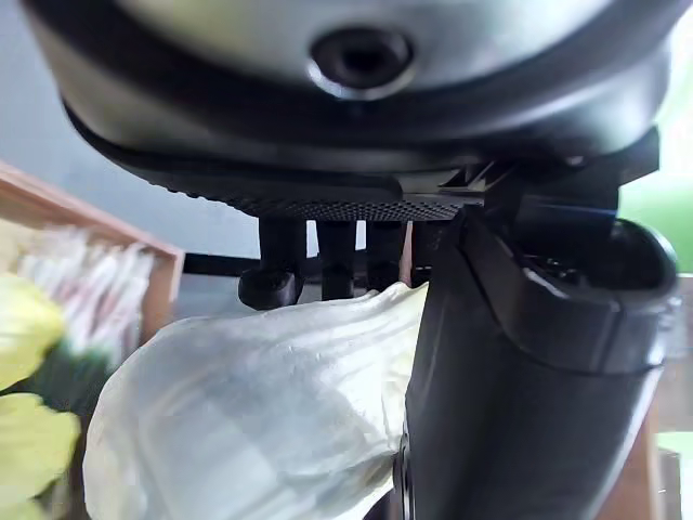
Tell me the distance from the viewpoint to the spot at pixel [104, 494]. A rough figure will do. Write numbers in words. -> eighty-eight millimetres
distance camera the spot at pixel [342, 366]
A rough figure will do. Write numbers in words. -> one hundred millimetres
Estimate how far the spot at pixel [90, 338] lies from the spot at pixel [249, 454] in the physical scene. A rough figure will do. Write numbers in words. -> three hundred ninety-six millimetres
